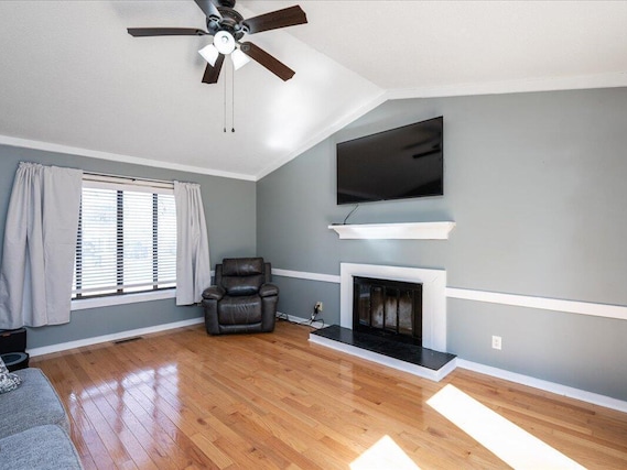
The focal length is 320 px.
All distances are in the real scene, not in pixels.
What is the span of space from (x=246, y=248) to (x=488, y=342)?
385cm

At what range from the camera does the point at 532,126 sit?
2.76 meters

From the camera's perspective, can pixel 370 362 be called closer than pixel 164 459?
No

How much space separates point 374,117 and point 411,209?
1273 mm

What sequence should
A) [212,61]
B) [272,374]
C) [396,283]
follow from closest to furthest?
[212,61] → [272,374] → [396,283]

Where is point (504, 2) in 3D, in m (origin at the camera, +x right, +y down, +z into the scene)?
(1.10, -1.34, 1.81)

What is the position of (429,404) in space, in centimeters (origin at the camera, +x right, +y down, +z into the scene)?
(90, 132, 246)

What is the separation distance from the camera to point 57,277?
3.59m

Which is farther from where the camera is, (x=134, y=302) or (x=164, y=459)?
(x=134, y=302)

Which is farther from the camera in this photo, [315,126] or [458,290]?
[315,126]

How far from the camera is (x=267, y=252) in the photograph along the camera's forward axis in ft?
17.6

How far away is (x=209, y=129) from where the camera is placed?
3.88m

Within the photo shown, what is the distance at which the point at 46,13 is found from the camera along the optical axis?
7.09 feet

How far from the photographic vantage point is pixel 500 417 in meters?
2.27

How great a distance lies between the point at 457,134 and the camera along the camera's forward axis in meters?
3.18

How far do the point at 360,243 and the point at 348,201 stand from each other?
22.1 inches

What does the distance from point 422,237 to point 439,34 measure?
1.89m

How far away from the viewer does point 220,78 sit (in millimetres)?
3051

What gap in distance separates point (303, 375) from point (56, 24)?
3394 millimetres

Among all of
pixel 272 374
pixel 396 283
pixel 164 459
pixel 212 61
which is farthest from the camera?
pixel 396 283

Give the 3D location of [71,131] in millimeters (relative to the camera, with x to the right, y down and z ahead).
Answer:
(-2616, -1121, 3429)

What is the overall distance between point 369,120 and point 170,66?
89.5 inches

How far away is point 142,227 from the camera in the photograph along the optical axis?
4.35 m
